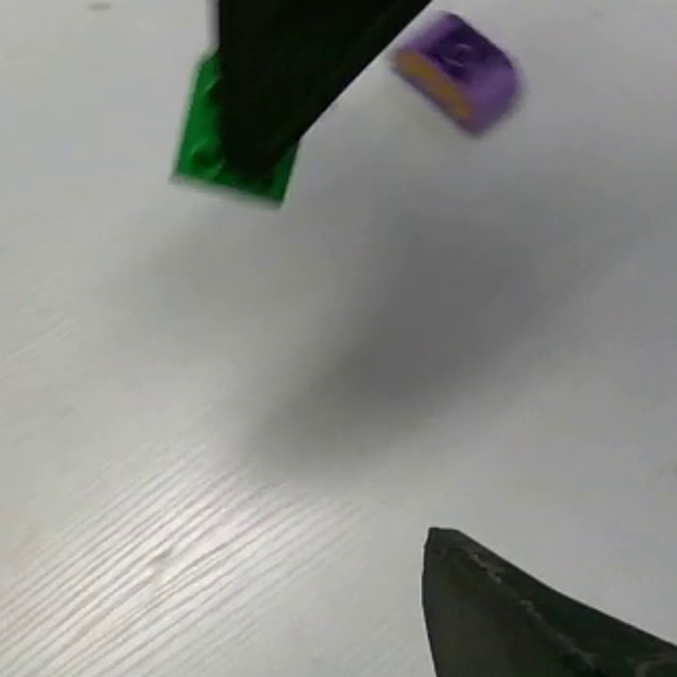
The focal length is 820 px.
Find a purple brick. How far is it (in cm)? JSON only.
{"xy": [449, 59], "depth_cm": 39.7}
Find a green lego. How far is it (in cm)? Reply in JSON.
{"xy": [200, 163], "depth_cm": 21.7}
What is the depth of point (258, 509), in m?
0.36
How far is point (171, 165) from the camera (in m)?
0.41
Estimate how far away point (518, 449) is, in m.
0.36
